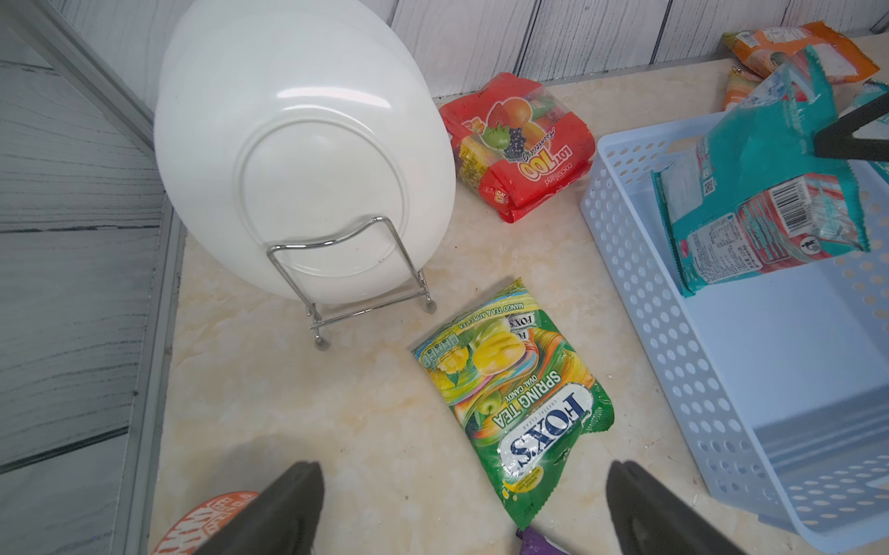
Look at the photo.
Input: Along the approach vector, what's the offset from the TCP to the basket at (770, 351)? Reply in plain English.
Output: Along the gripper's pointing direction, the basket lies ahead of the fingertips by 0.19 meters.
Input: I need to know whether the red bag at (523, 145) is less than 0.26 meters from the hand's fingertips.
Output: no
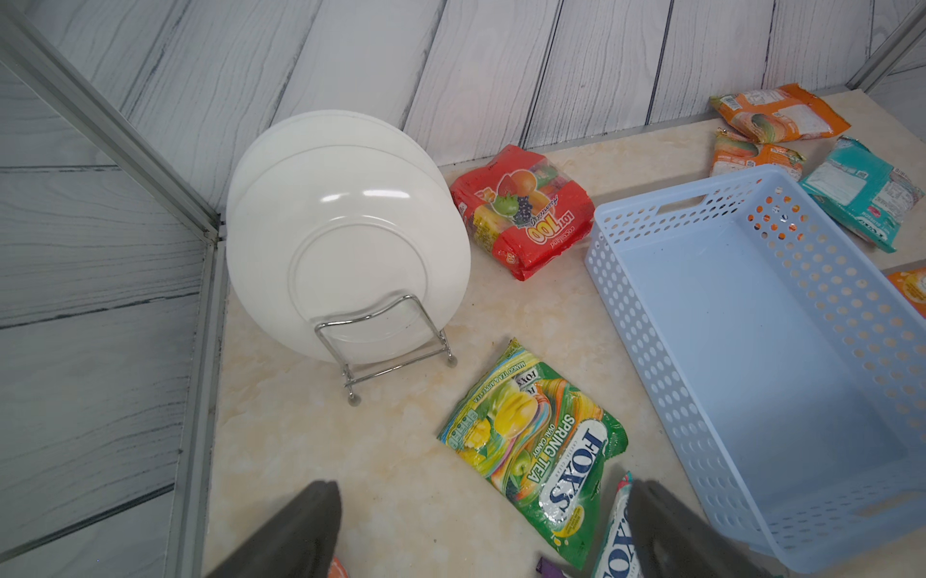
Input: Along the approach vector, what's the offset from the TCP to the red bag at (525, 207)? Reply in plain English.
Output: Along the gripper's pointing direction, the red bag lies ahead of the fingertips by 0.35 meters.
